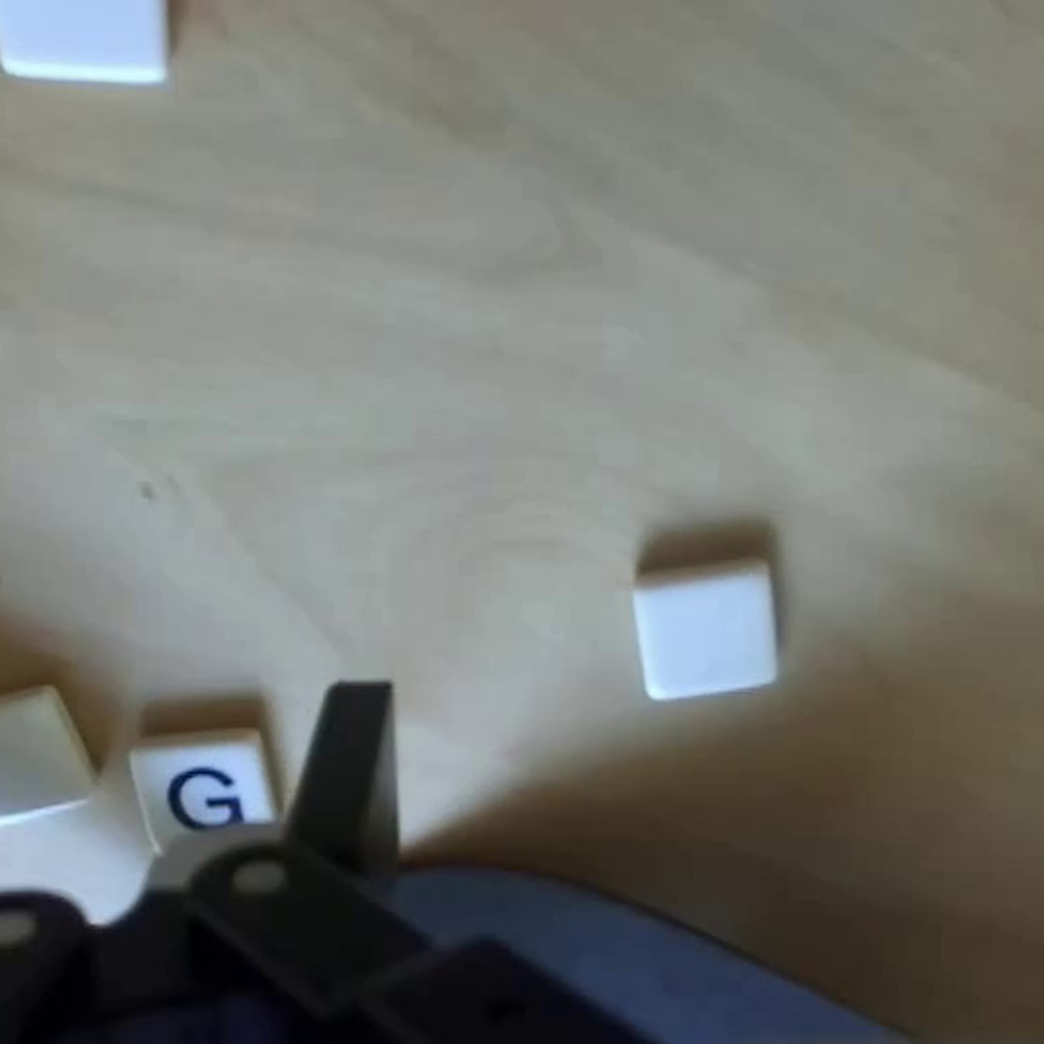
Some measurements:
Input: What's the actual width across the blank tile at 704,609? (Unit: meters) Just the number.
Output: 0.019
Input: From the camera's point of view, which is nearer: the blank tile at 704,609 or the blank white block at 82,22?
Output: blank white block
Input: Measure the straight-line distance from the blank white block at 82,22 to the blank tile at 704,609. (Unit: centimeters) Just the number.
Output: 10.7
